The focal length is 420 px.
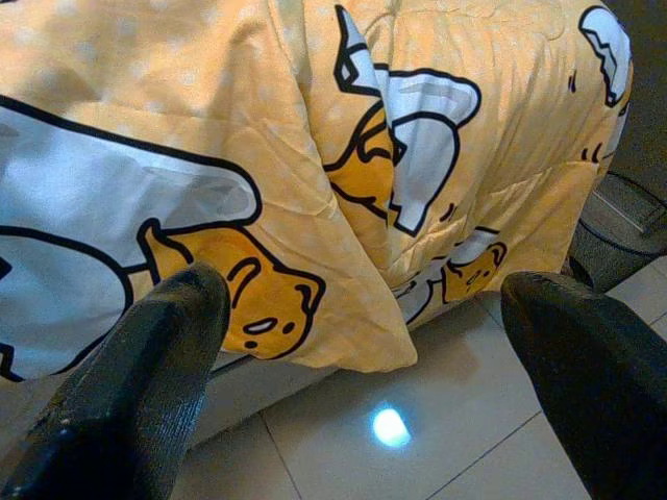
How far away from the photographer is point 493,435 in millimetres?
790

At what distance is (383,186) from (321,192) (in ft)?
0.179

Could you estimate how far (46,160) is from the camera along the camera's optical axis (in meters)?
0.251

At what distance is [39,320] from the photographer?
279 mm

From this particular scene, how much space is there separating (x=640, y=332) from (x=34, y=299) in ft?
1.040

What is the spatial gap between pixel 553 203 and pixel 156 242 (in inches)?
21.48

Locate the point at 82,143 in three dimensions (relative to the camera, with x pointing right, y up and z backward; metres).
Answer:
(-0.154, 0.064, -0.258)

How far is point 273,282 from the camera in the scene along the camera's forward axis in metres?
0.342

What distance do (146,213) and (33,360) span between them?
0.428 ft

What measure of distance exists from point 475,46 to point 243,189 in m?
0.284

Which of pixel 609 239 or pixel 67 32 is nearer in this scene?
pixel 67 32

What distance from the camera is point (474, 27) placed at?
16.99 inches

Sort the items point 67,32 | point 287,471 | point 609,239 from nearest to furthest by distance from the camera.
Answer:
point 67,32 → point 287,471 → point 609,239

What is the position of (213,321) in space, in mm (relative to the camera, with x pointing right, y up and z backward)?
(-27, -17, -96)

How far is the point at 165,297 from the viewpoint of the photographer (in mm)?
79

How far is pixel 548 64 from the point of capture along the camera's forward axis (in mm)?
459

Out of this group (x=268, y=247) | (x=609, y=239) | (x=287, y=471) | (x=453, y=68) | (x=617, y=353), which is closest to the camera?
(x=617, y=353)

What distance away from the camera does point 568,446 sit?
0.080 m

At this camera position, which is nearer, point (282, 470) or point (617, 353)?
point (617, 353)

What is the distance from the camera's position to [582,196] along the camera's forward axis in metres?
0.610

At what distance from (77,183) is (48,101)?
0.164ft

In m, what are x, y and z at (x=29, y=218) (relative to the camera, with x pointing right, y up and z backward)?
(-0.184, 0.018, -0.254)

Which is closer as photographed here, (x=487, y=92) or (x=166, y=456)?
(x=166, y=456)
